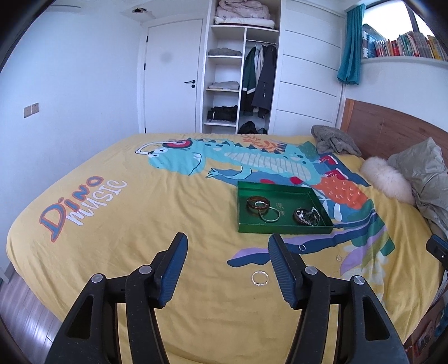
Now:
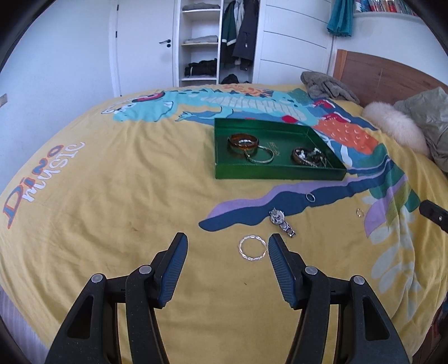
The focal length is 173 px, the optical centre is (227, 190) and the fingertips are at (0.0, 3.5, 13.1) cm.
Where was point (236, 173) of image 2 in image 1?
[252, 229]
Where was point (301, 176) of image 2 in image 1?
[298, 231]
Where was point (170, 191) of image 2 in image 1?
[206, 238]
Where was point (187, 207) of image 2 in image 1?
[218, 250]
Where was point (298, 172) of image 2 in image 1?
[296, 229]
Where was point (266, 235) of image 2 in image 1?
[269, 271]
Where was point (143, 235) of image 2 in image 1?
[190, 266]
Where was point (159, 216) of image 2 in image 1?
[200, 255]
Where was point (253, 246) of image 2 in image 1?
[260, 277]
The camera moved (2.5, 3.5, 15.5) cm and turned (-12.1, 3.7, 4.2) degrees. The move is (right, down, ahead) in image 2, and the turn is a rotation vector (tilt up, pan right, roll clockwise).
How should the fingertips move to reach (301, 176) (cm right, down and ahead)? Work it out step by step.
In image 1: (298, 231)
Lens distortion: too large to triangulate
Estimated depth ≈ 32.8 cm
Right of the camera ≈ 14.9 cm
Down from the camera ≈ -3.0 cm
From the fingertips = (right, down, depth) - fingertips = (14.9, -3.0, 32.8) - (0.0, 3.5, 13.1) = (14.9, -6.5, 19.7) cm
Between the fingers? no
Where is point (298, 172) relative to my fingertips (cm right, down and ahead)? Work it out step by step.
In image 1: (296, 229)
Lens distortion: too large to triangulate
Estimated depth ≈ 32.1 cm
Right of the camera ≈ 13.9 cm
Down from the camera ≈ -3.6 cm
From the fingertips = (right, down, depth) - fingertips = (13.9, -3.6, 32.1) - (0.0, 3.5, 13.1) = (13.9, -7.1, 19.0) cm
Between the fingers? no
